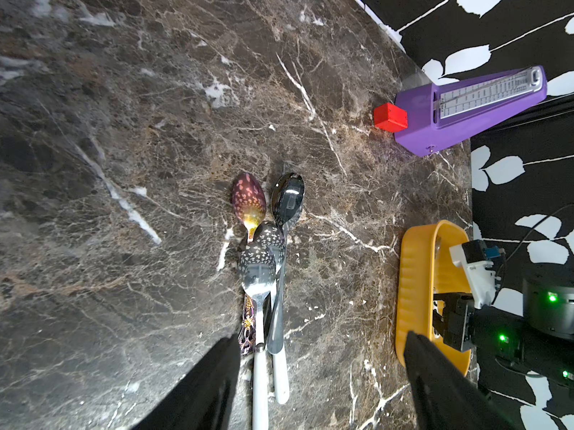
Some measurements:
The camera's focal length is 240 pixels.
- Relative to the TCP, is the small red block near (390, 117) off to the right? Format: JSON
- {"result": true}
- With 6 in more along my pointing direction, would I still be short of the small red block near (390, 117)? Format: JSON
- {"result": true}
